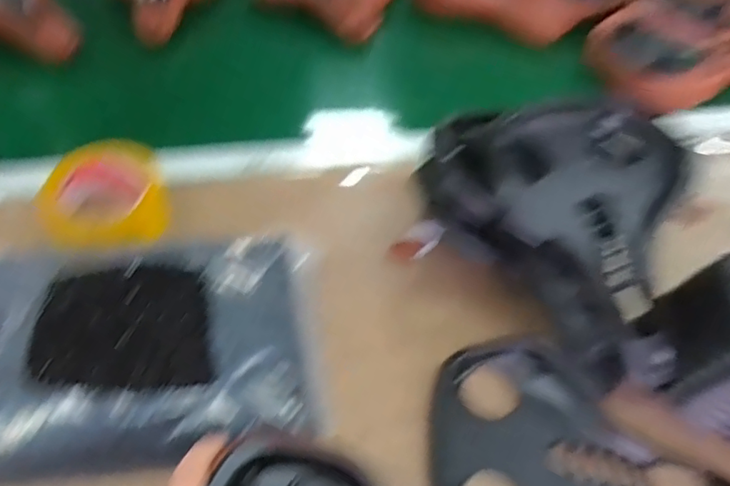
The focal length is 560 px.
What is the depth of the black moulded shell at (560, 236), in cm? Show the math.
Opposite edges: (433, 135), (631, 337)
True size ~ 25.3 cm
Apparent size = sqrt((631 - 433)**2 + (337 - 135)**2) = 283 px
Distance = focal length * true size / apparent size = 560 * 25.3 / 283 = 50.1 cm
